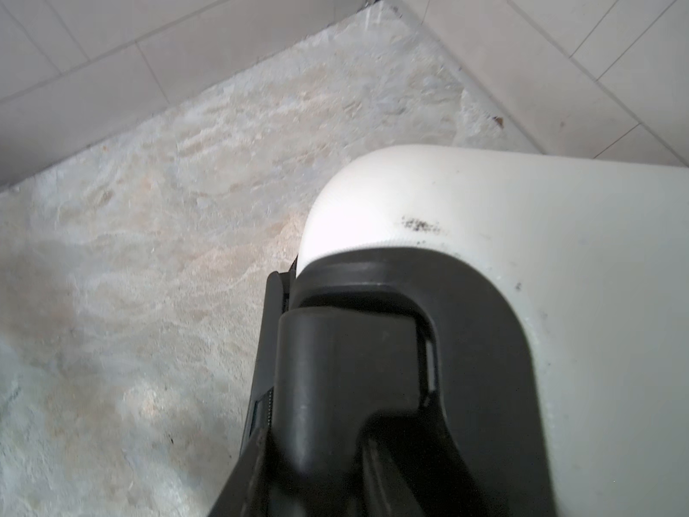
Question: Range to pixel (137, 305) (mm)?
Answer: Approximately 305 mm.

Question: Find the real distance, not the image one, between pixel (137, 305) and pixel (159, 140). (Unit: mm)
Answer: Approximately 213 mm.

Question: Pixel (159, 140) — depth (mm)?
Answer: Approximately 379 mm.

